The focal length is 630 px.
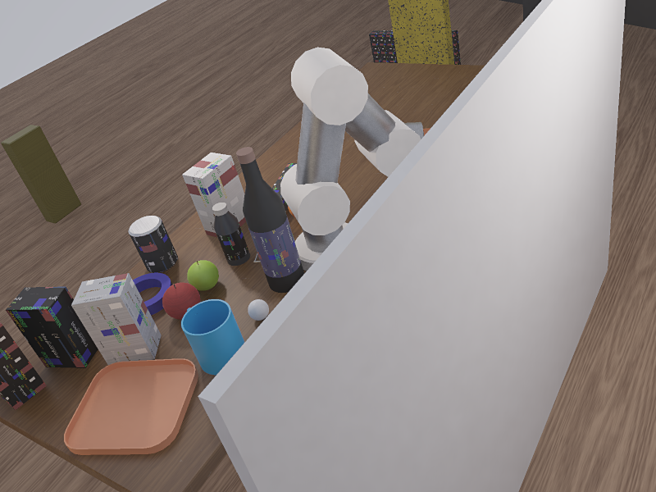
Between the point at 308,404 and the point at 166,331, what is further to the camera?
the point at 166,331

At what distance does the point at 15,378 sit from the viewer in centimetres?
113.2

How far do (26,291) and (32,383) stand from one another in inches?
6.65

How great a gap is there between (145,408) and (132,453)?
0.290 ft

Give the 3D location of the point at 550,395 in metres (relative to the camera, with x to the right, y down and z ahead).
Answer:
(0.601, 0.404, 1.704)

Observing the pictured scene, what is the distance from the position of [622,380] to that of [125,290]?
139.0cm

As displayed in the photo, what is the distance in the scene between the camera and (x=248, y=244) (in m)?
1.412

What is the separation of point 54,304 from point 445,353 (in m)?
0.689

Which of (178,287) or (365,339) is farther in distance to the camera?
(178,287)

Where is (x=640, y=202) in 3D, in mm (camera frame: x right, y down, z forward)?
(1177, -165, 2374)

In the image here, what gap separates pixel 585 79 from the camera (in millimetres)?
1397

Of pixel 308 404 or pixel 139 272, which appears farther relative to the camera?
pixel 139 272

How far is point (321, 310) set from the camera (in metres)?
0.644

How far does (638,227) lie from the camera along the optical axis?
226.5cm

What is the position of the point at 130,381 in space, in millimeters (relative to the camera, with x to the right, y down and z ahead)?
(-356, 245, 1140)

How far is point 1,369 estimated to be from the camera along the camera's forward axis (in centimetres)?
110.7

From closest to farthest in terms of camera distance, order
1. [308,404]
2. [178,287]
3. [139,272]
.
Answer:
[308,404] → [178,287] → [139,272]

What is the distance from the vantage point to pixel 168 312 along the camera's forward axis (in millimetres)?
1224

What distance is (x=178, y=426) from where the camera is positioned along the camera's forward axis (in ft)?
3.374

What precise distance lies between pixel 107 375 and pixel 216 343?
25.1 cm

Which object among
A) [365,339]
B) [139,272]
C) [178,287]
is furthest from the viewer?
[139,272]

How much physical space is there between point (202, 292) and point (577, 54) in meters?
0.920

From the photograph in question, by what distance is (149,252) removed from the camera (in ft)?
4.461
